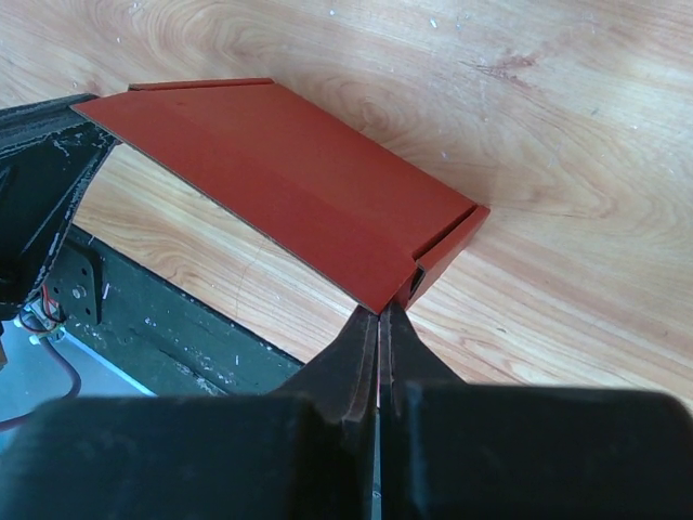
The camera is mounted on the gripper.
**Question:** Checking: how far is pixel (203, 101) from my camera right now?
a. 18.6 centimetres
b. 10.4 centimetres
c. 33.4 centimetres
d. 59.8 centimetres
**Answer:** a.

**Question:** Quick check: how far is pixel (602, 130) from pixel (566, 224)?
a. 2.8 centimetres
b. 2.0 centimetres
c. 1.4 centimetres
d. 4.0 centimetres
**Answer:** d.

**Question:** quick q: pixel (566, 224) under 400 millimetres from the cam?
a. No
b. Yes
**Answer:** b.

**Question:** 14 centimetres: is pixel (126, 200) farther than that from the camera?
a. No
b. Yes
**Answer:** b.

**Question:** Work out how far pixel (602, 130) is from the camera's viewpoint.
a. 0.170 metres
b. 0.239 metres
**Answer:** a.

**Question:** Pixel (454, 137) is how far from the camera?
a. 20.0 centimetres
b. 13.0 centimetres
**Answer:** a.

